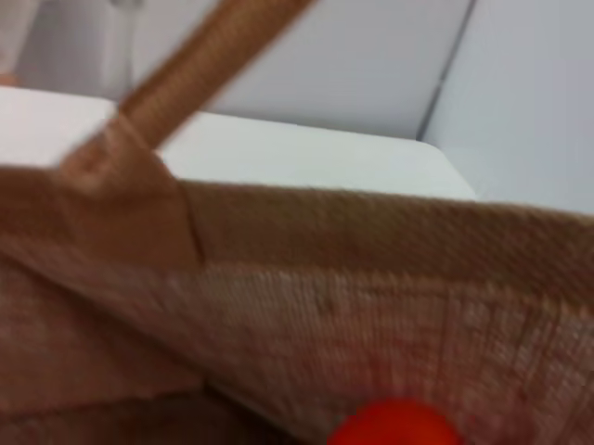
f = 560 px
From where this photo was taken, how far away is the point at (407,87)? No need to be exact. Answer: 722 mm.
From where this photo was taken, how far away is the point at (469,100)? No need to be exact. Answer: 675 mm.
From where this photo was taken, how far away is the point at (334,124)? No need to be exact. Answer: 739 mm.
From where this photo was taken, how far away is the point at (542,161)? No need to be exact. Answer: 560 mm.
